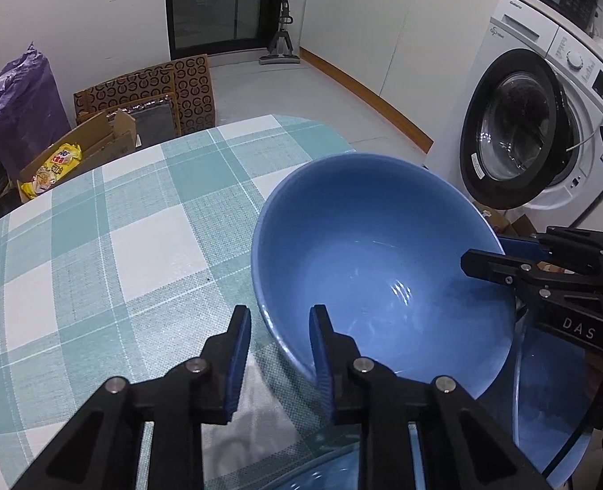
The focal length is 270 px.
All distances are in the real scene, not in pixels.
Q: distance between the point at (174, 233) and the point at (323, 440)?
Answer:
Best guess: 20.5 centimetres.
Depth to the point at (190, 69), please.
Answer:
Looks like 74.5 centimetres.
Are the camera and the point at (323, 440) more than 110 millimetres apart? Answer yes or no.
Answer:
yes
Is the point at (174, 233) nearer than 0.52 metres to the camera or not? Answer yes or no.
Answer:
yes
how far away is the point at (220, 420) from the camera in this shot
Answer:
It's 6.3 centimetres away.
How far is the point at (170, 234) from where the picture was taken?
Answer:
Depth: 22.0 centimetres.
